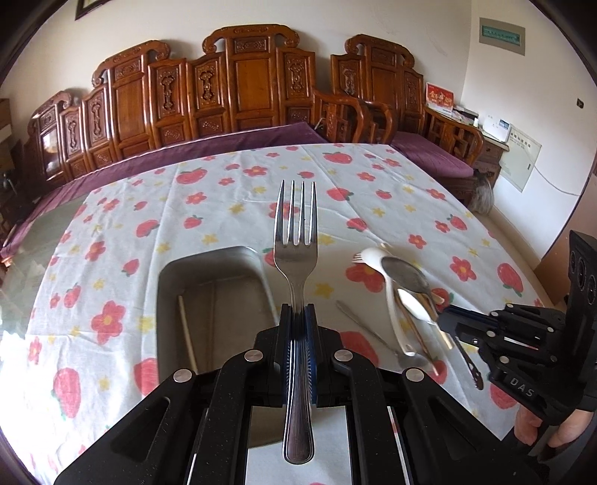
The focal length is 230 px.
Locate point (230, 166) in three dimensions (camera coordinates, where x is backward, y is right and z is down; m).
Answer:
(-0.524, -0.167, -0.218)

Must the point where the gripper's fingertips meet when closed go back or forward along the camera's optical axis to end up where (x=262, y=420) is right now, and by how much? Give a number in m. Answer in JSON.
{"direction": "forward", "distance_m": 0.047}

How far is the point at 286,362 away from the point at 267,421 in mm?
158

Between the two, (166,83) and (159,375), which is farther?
(166,83)

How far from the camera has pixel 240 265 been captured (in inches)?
10.95

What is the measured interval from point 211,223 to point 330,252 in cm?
20.4

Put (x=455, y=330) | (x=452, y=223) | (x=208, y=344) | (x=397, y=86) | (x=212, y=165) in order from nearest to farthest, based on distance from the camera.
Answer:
1. (x=455, y=330)
2. (x=208, y=344)
3. (x=452, y=223)
4. (x=212, y=165)
5. (x=397, y=86)

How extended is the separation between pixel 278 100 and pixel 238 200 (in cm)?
94.8

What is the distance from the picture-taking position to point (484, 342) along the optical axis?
4.44 inches

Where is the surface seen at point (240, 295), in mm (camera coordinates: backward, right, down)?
(-276, -71, 51)

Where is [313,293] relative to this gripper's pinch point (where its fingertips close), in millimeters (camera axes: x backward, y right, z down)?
(-154, 19, 15)

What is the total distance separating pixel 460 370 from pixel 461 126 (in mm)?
1377

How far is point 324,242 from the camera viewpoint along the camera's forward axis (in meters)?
0.35

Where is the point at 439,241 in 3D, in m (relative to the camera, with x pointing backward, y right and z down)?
(-0.362, 0.258, -0.022)

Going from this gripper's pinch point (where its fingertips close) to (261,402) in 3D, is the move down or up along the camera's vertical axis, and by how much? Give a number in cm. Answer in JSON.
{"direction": "down", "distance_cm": 1.7}

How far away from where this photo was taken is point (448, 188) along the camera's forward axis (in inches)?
37.14

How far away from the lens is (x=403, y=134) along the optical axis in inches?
45.93

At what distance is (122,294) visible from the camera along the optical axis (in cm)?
26.3

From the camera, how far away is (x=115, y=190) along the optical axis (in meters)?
0.47

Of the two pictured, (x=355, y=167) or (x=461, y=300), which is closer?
(x=461, y=300)

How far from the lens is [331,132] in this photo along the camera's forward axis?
0.96 meters

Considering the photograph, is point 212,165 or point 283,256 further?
point 212,165

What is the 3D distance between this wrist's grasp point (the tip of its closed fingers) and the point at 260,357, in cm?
5.4

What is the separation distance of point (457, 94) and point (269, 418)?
2.25m

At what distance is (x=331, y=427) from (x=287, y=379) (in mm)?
163

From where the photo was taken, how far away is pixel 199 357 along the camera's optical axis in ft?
0.71

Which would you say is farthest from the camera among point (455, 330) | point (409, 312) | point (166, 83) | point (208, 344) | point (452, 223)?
point (166, 83)
